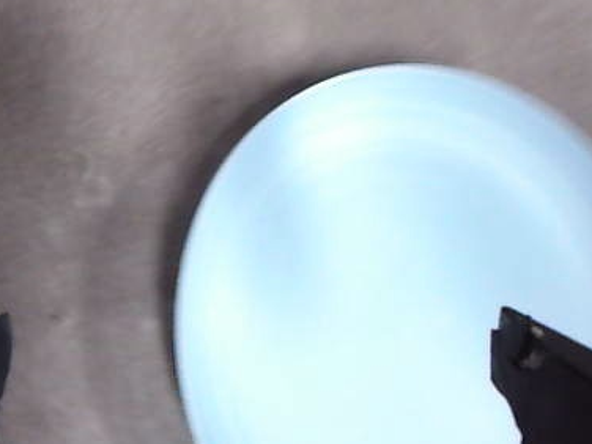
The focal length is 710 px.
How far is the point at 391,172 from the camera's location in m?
0.291

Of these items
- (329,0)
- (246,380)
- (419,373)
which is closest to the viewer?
(246,380)

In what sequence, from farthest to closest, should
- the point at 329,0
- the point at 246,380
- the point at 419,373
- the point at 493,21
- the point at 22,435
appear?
the point at 493,21, the point at 329,0, the point at 419,373, the point at 246,380, the point at 22,435

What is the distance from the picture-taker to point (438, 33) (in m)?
0.319

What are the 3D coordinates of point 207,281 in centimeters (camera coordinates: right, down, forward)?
(-3.2, 2.1, 25.5)

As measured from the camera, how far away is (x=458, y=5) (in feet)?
1.071

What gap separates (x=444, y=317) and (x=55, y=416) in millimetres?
149

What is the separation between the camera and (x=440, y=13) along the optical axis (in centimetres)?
32.2

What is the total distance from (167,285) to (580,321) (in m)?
0.169

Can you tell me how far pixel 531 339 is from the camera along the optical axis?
0.121 m

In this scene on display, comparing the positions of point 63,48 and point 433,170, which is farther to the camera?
point 433,170

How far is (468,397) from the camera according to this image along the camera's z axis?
11.15 inches

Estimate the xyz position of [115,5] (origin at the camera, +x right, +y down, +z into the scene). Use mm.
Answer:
(-70, -84, 272)

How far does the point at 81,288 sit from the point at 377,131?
131mm

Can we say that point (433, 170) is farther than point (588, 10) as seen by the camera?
No

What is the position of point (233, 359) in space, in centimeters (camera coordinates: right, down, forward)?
(-2.2, 5.0, 25.9)

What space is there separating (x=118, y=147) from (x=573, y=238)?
0.192m

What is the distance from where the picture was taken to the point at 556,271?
30.6cm

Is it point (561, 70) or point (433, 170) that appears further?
point (561, 70)

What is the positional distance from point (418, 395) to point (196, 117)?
0.445 feet

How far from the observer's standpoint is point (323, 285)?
0.897 feet

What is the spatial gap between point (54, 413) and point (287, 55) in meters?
0.162

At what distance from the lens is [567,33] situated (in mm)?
344
